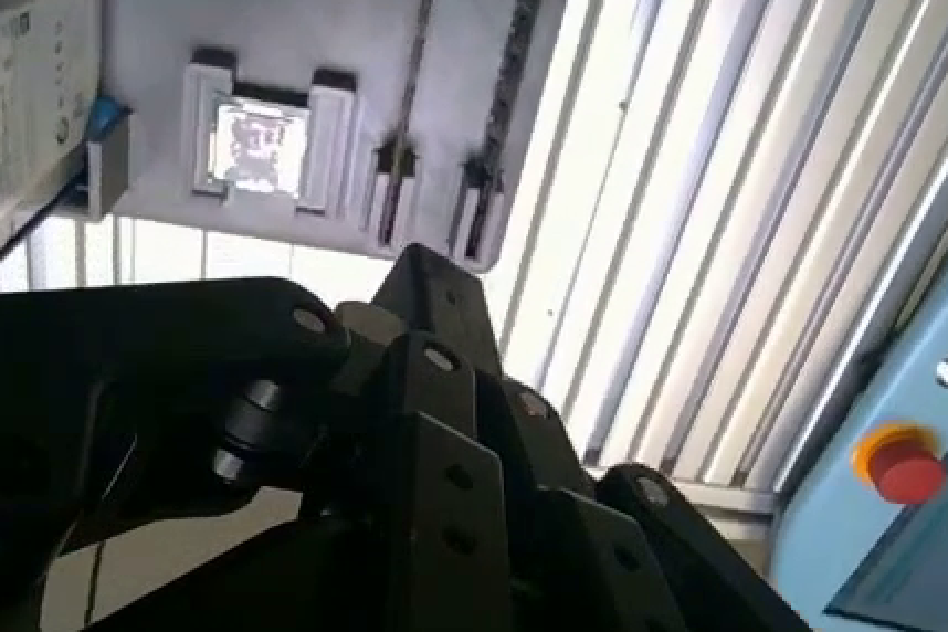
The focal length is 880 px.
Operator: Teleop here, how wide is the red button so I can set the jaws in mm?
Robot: About 30mm.
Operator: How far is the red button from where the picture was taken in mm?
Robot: About 381mm.
